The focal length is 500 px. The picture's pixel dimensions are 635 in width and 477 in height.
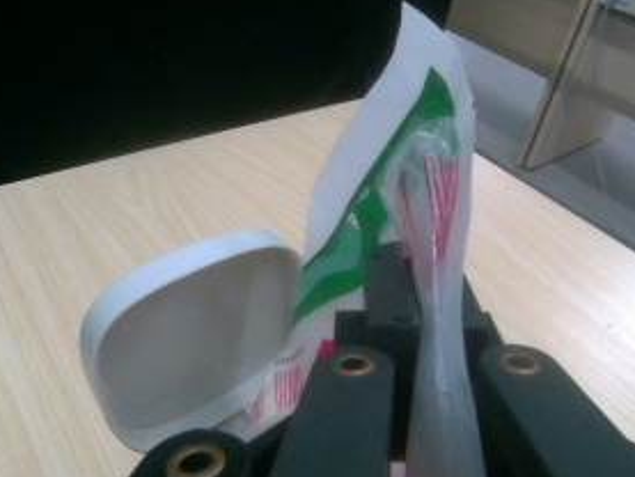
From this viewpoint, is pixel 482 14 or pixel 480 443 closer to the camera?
pixel 480 443

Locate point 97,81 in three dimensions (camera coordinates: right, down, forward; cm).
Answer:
(-26.9, -19.4, 64.1)

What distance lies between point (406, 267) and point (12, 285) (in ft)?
1.164

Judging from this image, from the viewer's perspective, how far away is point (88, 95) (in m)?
0.641

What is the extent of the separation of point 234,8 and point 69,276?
0.488 m

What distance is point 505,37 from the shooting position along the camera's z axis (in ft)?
5.215

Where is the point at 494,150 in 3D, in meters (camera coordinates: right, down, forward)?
(0.654, -0.326, 1.797)

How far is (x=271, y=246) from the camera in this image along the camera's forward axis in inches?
6.11

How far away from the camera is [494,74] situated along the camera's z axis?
2.225 m

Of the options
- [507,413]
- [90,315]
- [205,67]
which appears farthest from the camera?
[205,67]

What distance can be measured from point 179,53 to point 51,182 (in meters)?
0.311

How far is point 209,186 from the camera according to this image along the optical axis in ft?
1.547

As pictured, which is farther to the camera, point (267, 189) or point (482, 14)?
point (482, 14)

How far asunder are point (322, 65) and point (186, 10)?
283 mm

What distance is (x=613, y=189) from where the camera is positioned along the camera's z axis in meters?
1.744

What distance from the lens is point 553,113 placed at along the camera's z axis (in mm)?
1560

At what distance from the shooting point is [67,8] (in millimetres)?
573

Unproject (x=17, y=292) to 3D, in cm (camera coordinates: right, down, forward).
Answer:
(-20.7, 3.8, 36.2)

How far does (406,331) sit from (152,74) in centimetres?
68.7

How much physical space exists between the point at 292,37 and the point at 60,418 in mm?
676

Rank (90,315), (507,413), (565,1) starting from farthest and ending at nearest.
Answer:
(565,1) > (90,315) > (507,413)

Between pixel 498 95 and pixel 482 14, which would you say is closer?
pixel 482 14

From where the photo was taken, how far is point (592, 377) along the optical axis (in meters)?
0.339
